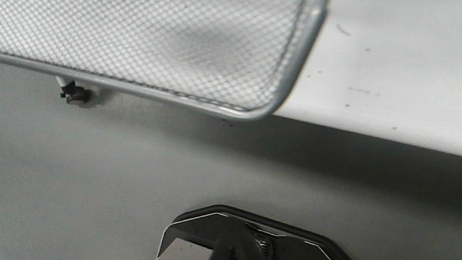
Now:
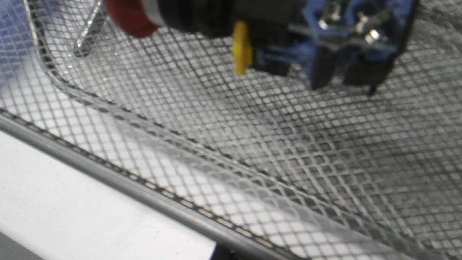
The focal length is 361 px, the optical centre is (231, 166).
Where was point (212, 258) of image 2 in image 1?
on the gripper
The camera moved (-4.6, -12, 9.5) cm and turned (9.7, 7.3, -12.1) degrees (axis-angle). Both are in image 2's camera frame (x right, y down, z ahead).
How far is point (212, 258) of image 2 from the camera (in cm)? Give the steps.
Same point in image 1: it moves with the camera, so can't triangulate
Depth: about 9.8 cm
